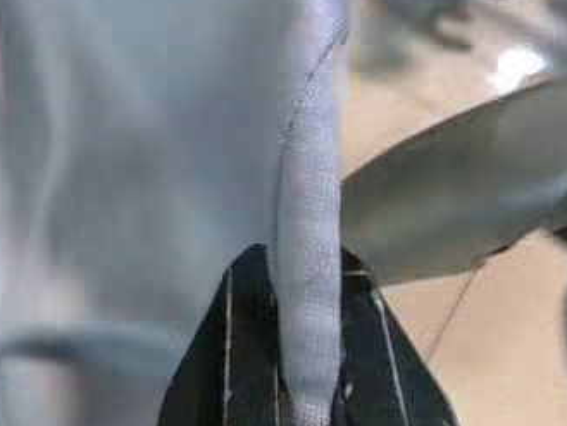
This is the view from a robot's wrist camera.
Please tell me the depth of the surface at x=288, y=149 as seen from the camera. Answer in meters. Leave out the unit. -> 0.082
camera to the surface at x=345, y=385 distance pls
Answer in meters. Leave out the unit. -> 0.073
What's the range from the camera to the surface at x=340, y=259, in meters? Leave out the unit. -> 0.079
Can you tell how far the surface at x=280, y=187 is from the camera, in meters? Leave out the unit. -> 0.082
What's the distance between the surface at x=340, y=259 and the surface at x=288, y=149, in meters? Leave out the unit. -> 0.014
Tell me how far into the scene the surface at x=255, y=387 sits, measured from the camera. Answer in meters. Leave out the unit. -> 0.073
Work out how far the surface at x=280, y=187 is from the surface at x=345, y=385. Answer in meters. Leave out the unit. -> 0.023
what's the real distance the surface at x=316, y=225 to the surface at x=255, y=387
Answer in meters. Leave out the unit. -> 0.019
